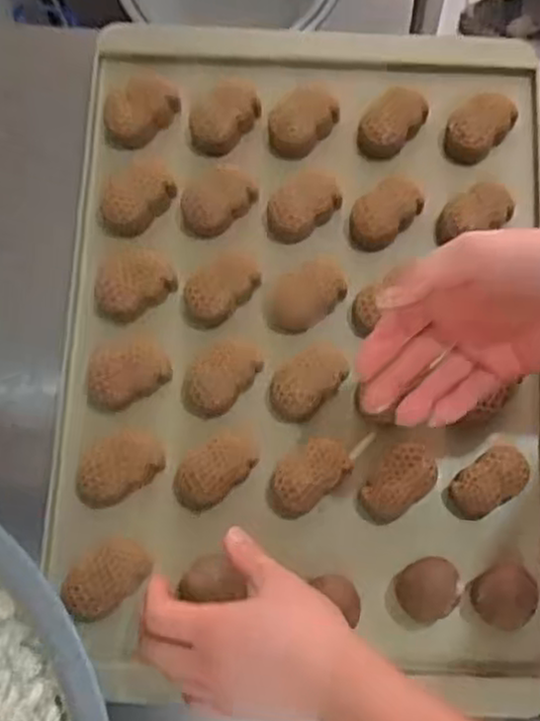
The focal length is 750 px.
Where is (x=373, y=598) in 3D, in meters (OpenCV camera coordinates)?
(0.085, 0.194, 0.583)

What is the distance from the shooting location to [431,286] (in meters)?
0.443

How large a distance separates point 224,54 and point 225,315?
25.4cm

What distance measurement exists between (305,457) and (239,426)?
77 millimetres

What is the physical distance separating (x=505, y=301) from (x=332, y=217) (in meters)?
0.278

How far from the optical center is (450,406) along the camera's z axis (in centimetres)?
48.4

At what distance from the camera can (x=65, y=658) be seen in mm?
467

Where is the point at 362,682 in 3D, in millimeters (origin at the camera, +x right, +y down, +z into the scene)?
(55, 188, 415)

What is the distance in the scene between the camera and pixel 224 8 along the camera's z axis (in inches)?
60.83

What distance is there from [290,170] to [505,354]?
1.019 ft

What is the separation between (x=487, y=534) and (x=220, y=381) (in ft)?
0.829

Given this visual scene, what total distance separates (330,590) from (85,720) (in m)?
0.192

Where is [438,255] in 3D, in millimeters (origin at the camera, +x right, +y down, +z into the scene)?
(102, -60, 442)

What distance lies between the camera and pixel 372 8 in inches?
59.97

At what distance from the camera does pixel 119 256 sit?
0.652 m

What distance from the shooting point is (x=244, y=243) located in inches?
26.51

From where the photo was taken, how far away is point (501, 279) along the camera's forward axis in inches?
17.03

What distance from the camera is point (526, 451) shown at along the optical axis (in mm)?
601
